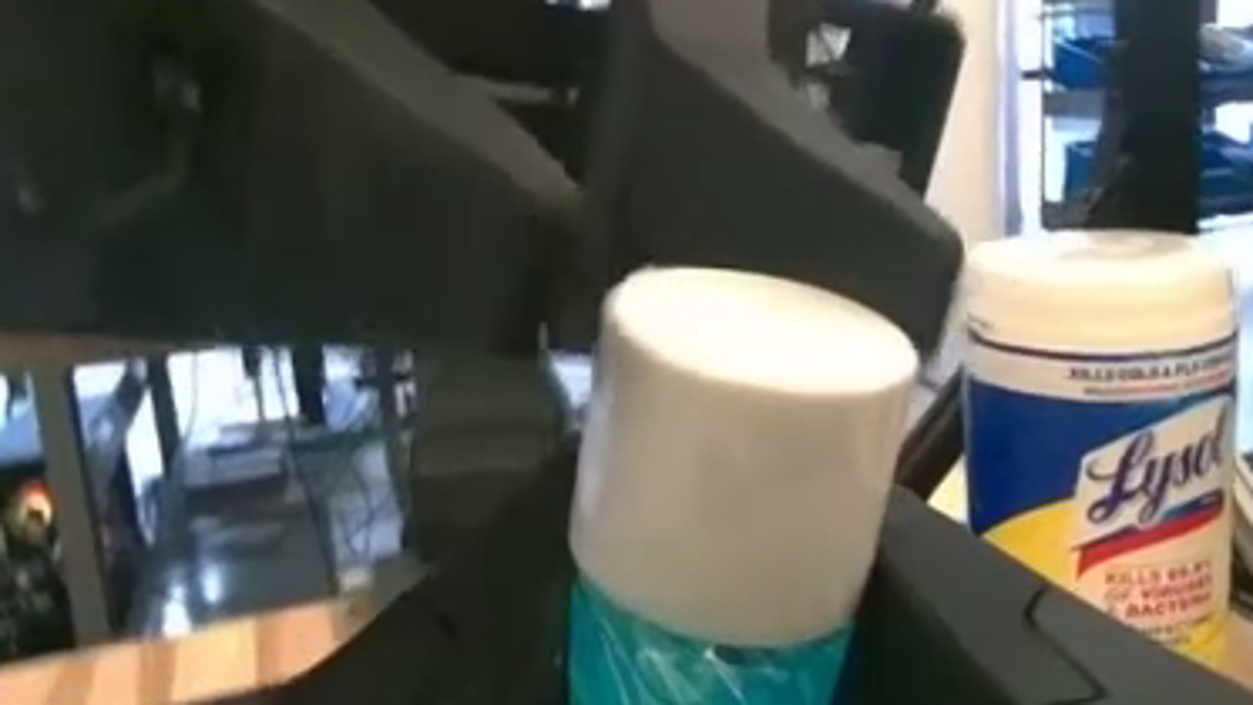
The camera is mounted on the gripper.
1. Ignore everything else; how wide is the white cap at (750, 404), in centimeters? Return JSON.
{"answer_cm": 2.2}
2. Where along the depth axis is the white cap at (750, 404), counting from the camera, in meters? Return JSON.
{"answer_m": 0.074}
